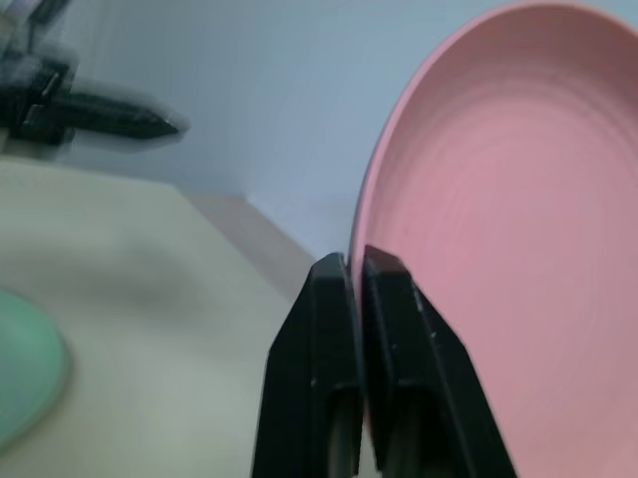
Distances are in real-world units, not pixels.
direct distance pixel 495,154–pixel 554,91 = 37 millimeters.
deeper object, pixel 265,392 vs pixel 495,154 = Pixel 495,154.
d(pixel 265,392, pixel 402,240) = 71 millimeters.
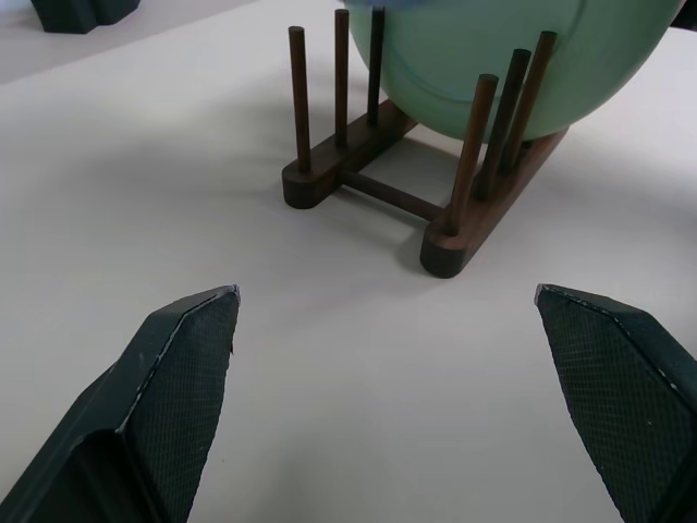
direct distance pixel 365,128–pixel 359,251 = 104 millimeters.
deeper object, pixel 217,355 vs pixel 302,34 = Pixel 302,34.
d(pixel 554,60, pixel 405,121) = 117 millimeters.
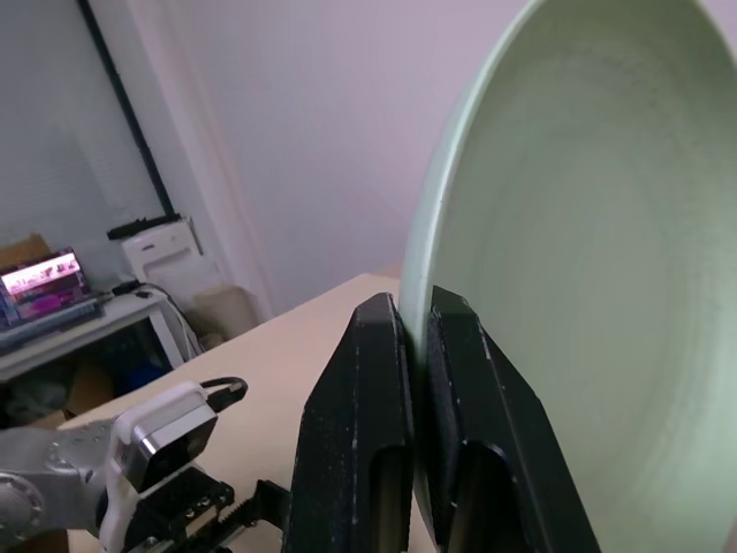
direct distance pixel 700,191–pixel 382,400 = 169 millimeters.
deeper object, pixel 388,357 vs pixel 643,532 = Pixel 643,532.
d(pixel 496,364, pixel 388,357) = 16 millimeters.
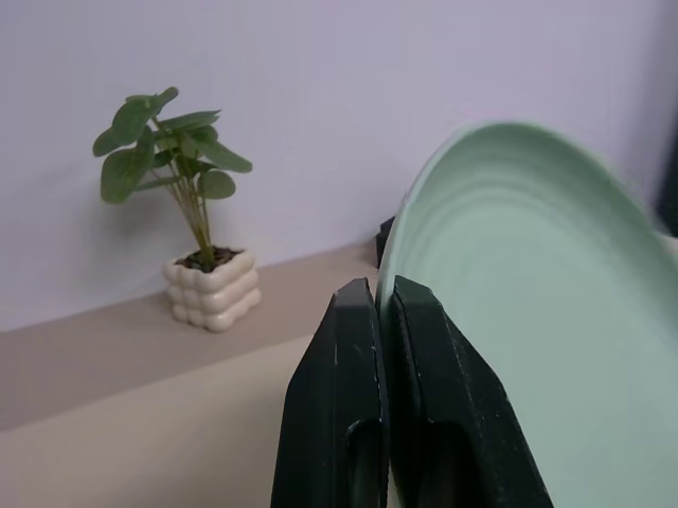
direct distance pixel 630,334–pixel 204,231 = 444 millimeters.
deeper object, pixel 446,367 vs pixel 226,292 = Pixel 226,292.
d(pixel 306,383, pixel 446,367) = 22 millimeters.
